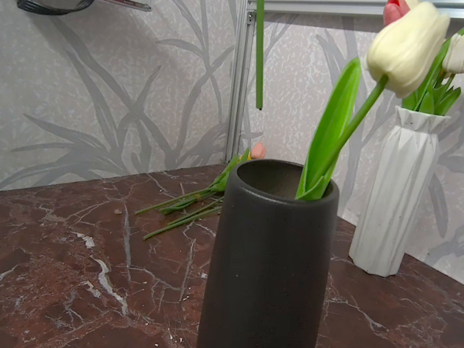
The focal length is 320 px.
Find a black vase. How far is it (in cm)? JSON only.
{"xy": [265, 293], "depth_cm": 18.9}
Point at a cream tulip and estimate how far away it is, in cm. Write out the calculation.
Position in the image: (405, 45)
Edge pixels: (384, 28), (432, 62)
Size in the image = √((432 - 384)² + (62 - 28)²) = 59 px
True size ≈ 2.9 cm
Distance from the camera = focal length × true size / size in the image = 320 × 2.9 / 59 = 15.7 cm
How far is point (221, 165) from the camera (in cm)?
86.8
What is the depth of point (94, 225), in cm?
51.8
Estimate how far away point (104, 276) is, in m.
0.42
